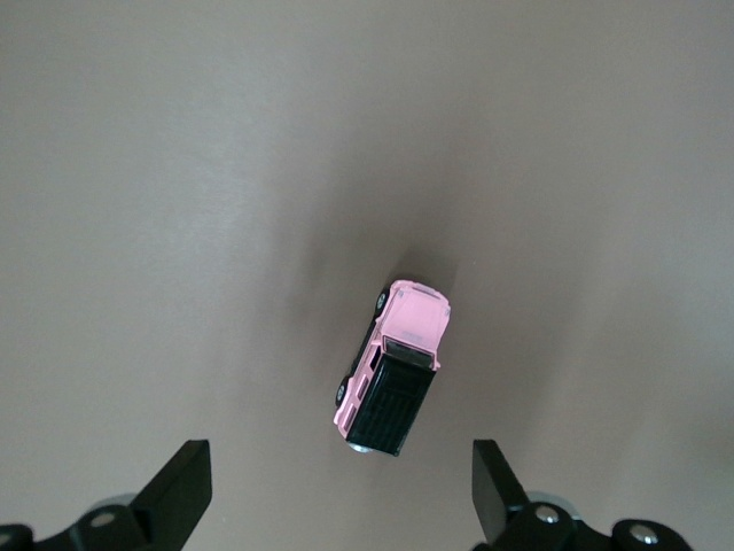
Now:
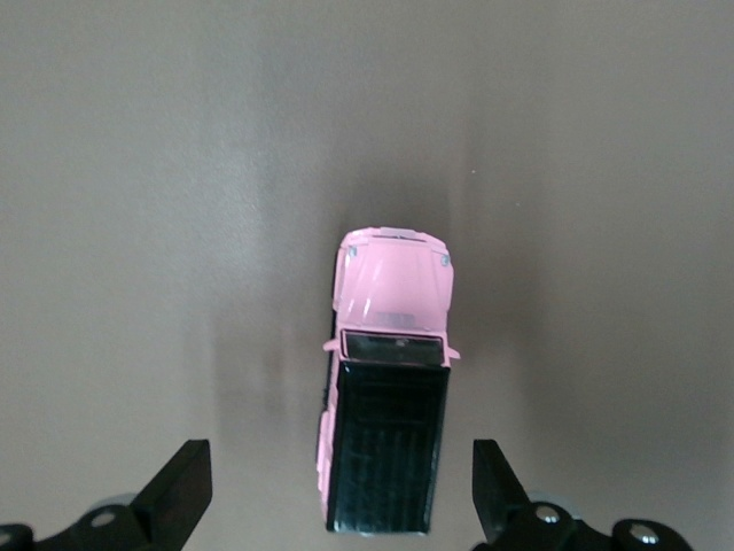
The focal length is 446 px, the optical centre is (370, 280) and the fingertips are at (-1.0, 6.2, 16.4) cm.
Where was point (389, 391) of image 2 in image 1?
[402, 375]
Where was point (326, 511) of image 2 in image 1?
[346, 430]
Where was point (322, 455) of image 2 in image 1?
[346, 400]
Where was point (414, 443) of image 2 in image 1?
[407, 406]
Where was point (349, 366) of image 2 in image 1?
[385, 357]
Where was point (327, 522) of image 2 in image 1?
[346, 437]
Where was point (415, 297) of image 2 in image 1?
[426, 328]
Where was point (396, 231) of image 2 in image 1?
[425, 288]
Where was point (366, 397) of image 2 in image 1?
[390, 376]
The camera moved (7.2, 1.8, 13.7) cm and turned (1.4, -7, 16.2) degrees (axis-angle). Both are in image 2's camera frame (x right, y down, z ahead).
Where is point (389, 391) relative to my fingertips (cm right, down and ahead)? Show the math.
Same point in image 1: (402, 375)
Lens distortion: small
Corrected for the turn = (402, 375) rotated by (-1.4, 7, -16.2) degrees = (485, 368)
Disparity in x = 485 − 389 = 96 px
Pixels from centre = 485 − 370 = 115 px
Depth = (focal length × move right − pixels from centre × move ahead) ÷ disparity = (446 × 7.2 − 115 × 13.7) ÷ 96 = (3211.2 − 1575.5) ÷ 96 = 1635.7 ÷ 96 = 17.0 cm
Right of the camera = (x − centre x) × depth ÷ focal length = (389 − 370) × 17.0 ÷ 446 = 0.7 cm
Down from the camera = (y − centre y) × depth ÷ focal length = (391 − 280) × 17.0 ÷ 446 = 4.2 cm
Offset = (right, down, depth) − fingertips = (0.7, 4.2, 17.0) − (-1.0, 6.2, 16.4) = (1.7, -2.0, 0.6) cm
Would the fingertips close on that exact spot? no
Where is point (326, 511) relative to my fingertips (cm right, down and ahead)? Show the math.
Same point in image 1: (346, 430)
Lens distortion: small
Corrected for the turn = (346, 430) rotated by (-1.4, 7, -16.2) degrees = (445, 436)
Disparity in x = 445 − 326 = 119 px
Pixels from centre = 445 − 370 = 75 px
Depth = (focal length × move right − pixels from centre × move ahead) ÷ disparity = (446 × 7.2 − 75 × 13.7) ÷ 119 = (3211.2 − 1027.5) ÷ 119 = 2183.7 ÷ 119 = 18.4 cm
Right of the camera = (x − centre x) × depth ÷ focal length = (326 − 370) × 18.4 ÷ 446 = -1.8 cm
Down from the camera = (y − centre y) × depth ÷ focal length = (511 − 280) × 18.4 ÷ 446 = 9.5 cm
Offset = (right, down, depth) − fingertips = (-1.8, 9.5, 18.4) − (-1.0, 6.2, 16.4) = (-0.8, 3.3, 2.0) cm
Would the fingertips close on that exact spot? no
